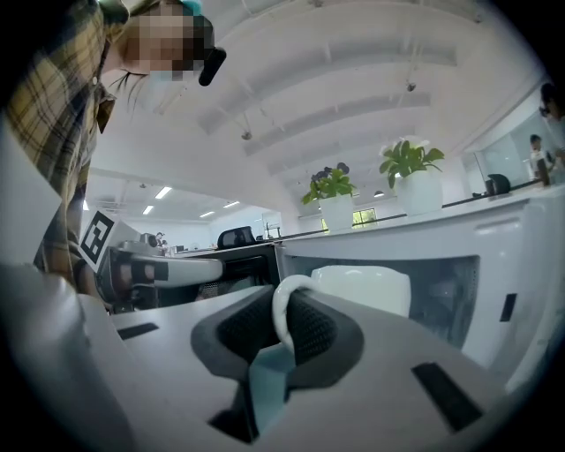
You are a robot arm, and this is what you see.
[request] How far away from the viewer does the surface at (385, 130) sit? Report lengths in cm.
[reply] 283.2
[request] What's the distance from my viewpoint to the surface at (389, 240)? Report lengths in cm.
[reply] 10.0
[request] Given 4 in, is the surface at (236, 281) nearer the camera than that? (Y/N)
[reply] N
